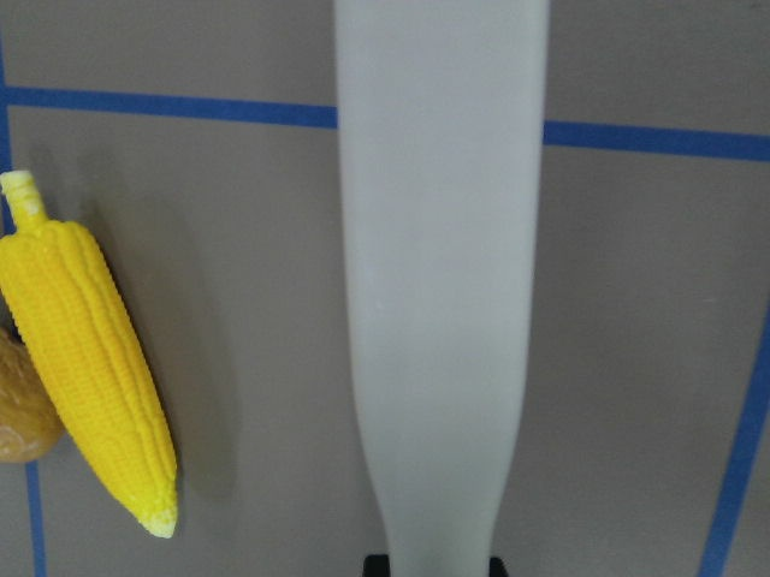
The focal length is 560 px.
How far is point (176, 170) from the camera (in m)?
0.283
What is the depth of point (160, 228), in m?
0.293
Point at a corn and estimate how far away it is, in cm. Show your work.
Location: (57, 287)
Edges: (6, 173), (169, 535)
Span in pixels = sqrt((169 - 6)^2 + (535 - 173)^2) = 397 px
True span ≈ 21.1 cm
Depth = focal length * true span / span in pixels = 560 * 21.1 / 397 = 29.8 cm
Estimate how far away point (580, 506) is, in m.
0.269
